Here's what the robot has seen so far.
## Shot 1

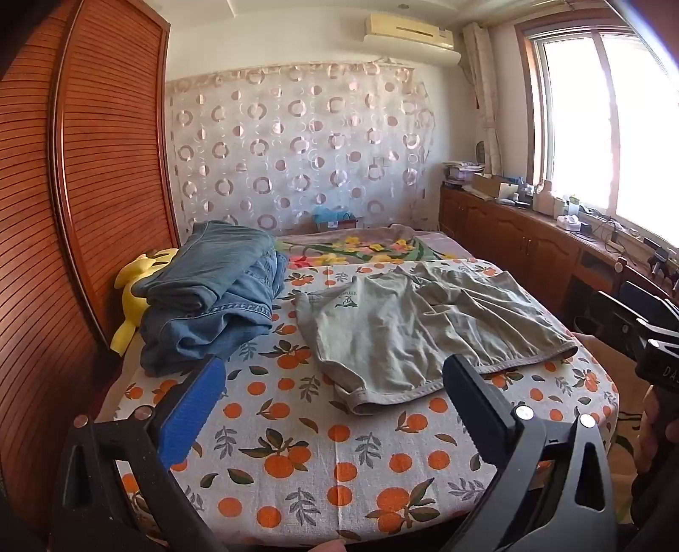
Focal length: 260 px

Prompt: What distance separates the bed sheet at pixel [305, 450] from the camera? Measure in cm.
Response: 20.4

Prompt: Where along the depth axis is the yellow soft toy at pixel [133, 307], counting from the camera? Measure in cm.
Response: 60.8

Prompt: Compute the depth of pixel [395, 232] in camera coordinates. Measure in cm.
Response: 149.5

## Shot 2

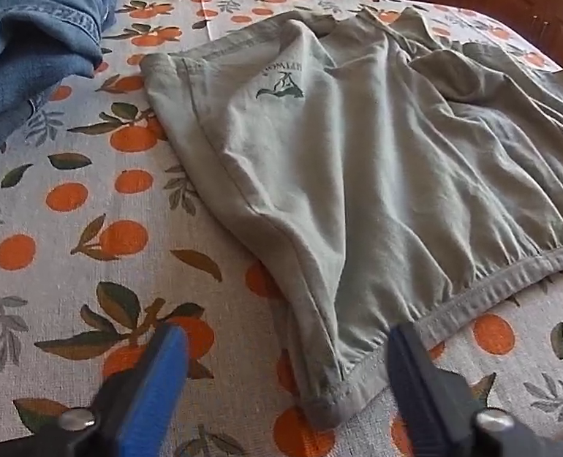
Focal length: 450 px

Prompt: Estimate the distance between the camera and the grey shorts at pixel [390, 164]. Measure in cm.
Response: 23.6

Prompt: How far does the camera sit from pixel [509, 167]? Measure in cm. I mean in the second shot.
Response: 25.2

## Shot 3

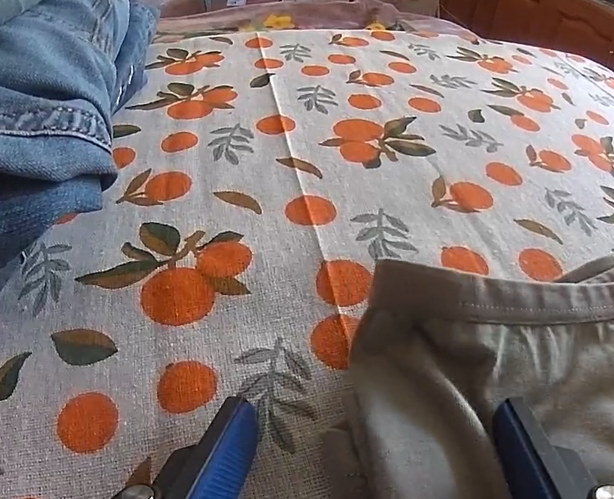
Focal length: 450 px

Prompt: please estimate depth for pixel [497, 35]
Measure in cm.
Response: 168.1

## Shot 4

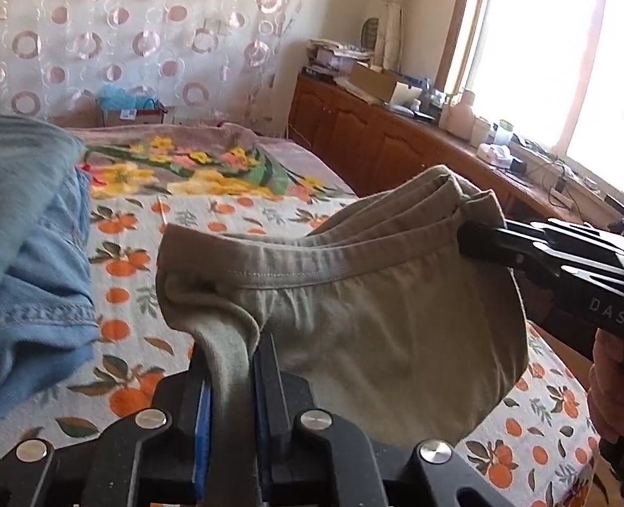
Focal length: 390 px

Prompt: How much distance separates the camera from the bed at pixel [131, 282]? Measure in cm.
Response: 29.3

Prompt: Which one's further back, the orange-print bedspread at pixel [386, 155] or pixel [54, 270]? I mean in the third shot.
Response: orange-print bedspread at pixel [386, 155]

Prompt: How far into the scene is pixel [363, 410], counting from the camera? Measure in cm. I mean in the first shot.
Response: 24.1

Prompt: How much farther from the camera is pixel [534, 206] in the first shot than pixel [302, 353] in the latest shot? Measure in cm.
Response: 126.5

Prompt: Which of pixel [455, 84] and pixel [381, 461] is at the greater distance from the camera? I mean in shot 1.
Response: pixel [455, 84]

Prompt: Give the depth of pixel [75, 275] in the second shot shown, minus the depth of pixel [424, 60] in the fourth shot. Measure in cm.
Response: -178.3

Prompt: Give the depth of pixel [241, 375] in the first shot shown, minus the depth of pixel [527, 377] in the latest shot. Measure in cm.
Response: -6.8

